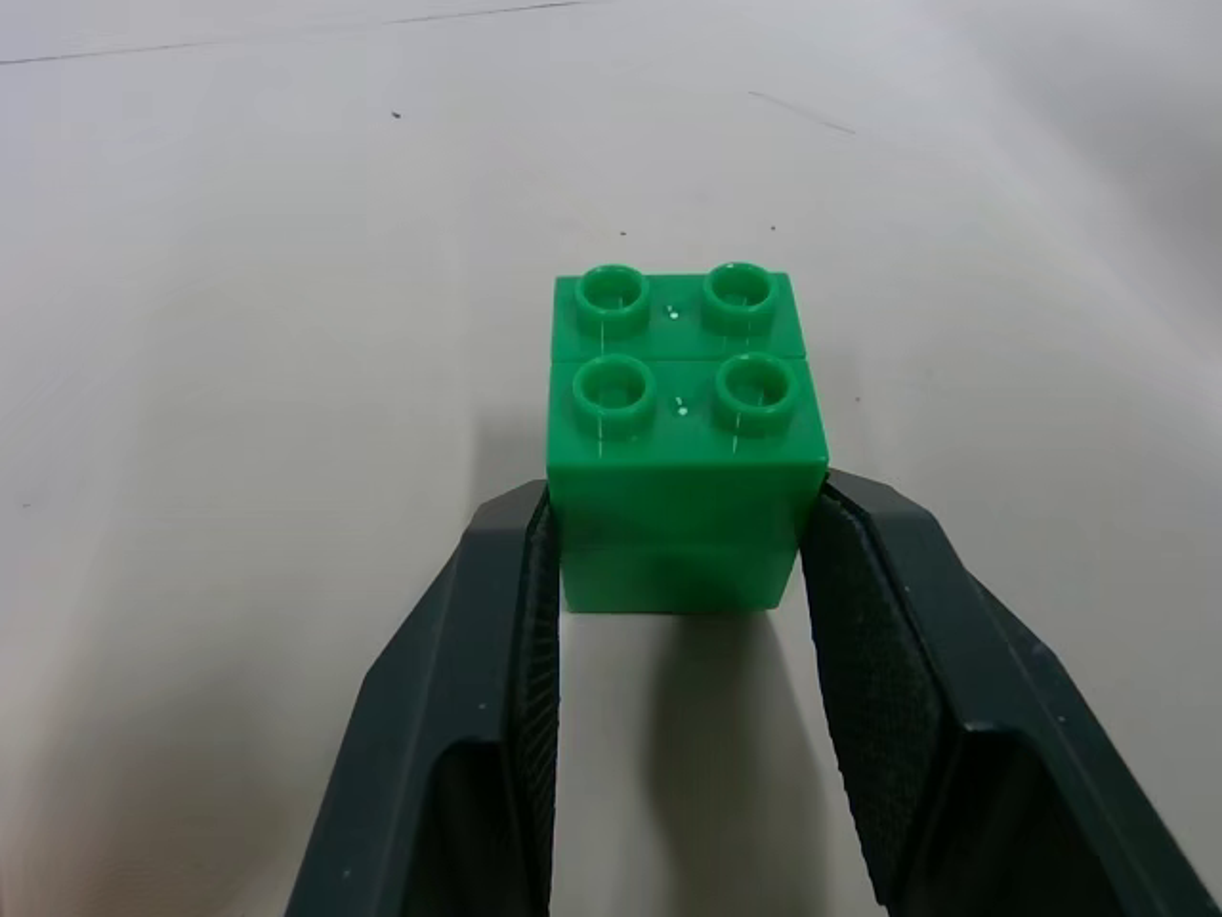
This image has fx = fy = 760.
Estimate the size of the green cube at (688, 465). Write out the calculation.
Actual size ~ 4.6 cm
Endpoints: (688, 276), (688, 612)
Size in the image = 612 - 276 = 336 px
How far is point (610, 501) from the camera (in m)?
0.091
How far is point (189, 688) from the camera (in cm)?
10.1
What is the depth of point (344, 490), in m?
0.121
